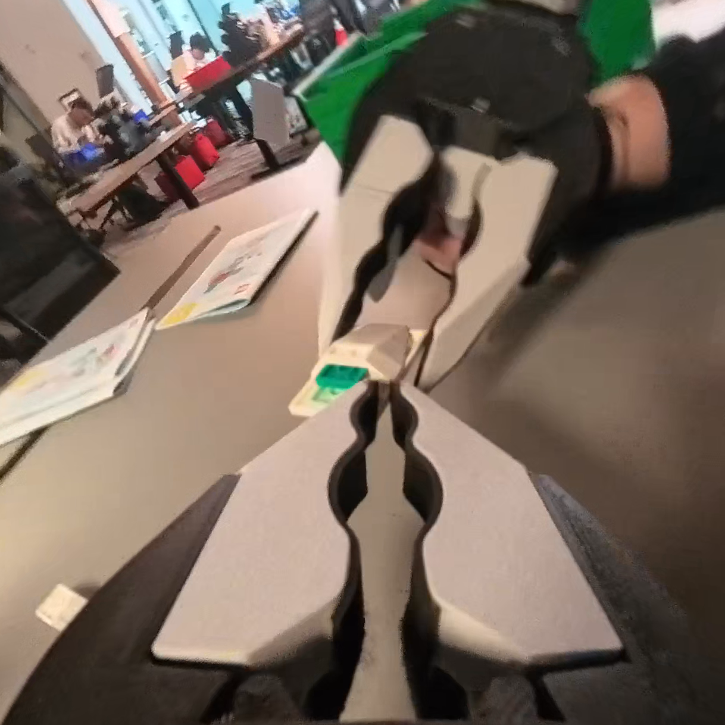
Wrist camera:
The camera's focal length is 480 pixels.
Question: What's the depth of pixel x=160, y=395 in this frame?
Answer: approximately 38.4 cm

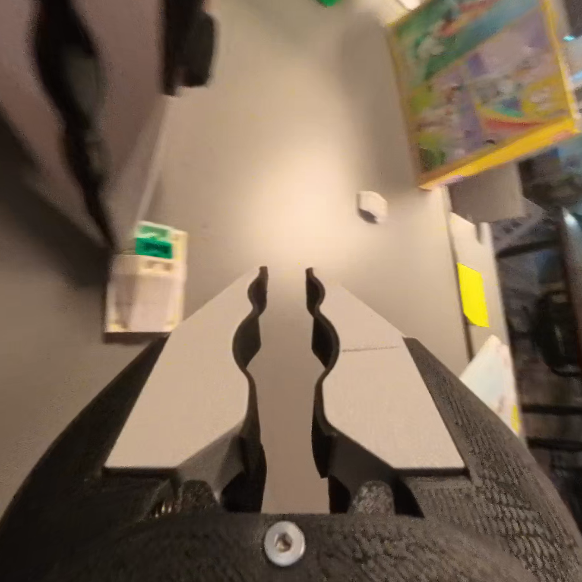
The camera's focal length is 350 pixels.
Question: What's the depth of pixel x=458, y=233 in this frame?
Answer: approximately 47.0 cm

